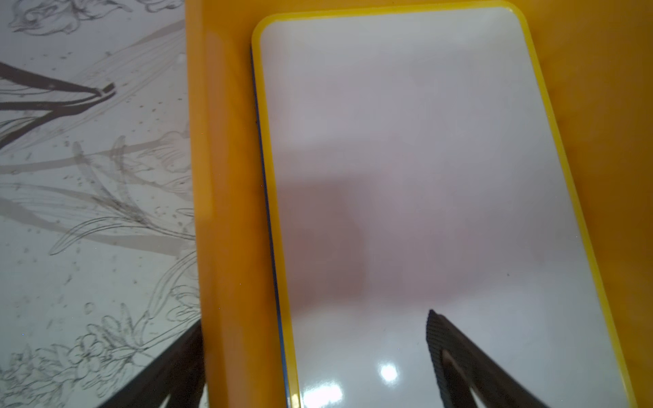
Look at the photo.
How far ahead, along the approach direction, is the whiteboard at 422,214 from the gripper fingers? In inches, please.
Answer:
approx. 3.2 in
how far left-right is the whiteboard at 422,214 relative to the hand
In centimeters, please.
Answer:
7.2 cm right
